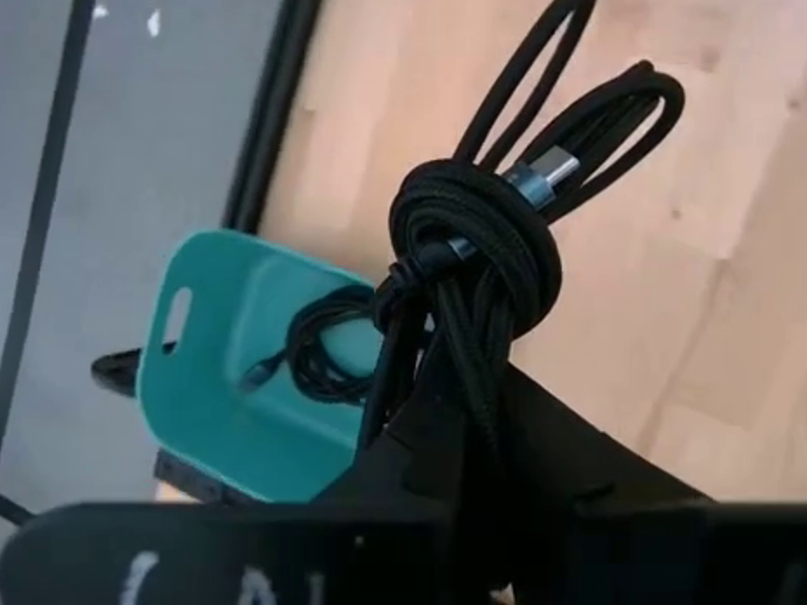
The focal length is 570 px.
The side of the gripper that the teal tray at (216, 371) is on is the left.
The teal tray at (216, 371) appears at a camera distance of 0.405 metres.
